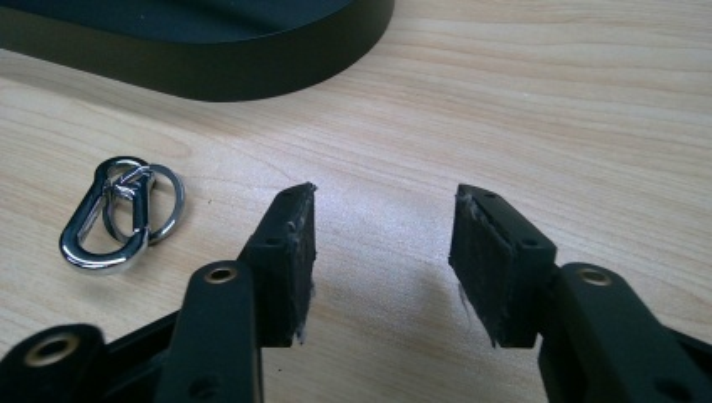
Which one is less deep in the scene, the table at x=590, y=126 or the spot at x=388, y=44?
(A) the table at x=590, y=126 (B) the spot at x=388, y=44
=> A
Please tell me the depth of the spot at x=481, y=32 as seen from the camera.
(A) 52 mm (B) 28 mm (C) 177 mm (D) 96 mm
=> C
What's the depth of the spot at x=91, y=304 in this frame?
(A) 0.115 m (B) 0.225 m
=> A
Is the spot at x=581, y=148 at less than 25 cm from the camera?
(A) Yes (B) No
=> A
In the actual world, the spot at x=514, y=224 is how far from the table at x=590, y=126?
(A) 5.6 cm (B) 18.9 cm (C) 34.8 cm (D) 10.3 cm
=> D
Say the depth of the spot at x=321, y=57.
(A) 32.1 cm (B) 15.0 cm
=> B
